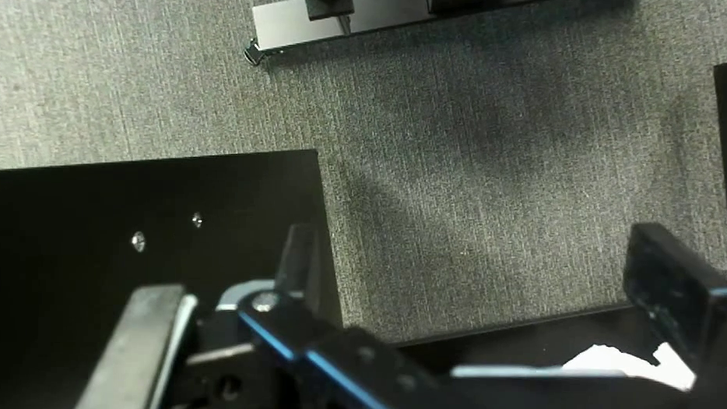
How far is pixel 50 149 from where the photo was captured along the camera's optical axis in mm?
1004

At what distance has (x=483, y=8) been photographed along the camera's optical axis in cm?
82.9

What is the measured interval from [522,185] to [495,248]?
11.3 centimetres

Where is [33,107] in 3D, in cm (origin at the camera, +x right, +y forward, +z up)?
(-57.0, 99.7, 16.8)

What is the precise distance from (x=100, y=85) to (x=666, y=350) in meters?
0.96

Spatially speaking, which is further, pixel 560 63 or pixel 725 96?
pixel 560 63

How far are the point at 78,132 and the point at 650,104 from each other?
94.8 centimetres

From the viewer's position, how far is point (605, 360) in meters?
0.73

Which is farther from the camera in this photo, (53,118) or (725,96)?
(53,118)

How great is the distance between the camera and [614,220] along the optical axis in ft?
2.94

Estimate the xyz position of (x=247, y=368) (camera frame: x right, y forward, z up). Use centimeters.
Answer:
(-2.3, 11.4, -3.2)

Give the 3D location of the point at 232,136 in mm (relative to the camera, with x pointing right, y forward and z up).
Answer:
(-224, 978, 116)

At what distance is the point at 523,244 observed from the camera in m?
0.93

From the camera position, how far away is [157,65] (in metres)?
0.97

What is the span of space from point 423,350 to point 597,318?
248 mm

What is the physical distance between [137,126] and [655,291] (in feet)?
3.19

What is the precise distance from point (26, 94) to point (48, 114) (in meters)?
0.05

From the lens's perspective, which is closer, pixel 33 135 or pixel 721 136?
pixel 721 136

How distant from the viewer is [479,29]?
902 mm

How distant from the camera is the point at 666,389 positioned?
93mm

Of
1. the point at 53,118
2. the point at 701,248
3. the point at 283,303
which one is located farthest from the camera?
the point at 53,118

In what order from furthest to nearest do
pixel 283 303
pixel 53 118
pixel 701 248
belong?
pixel 53 118 → pixel 701 248 → pixel 283 303

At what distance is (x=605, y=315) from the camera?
0.79m
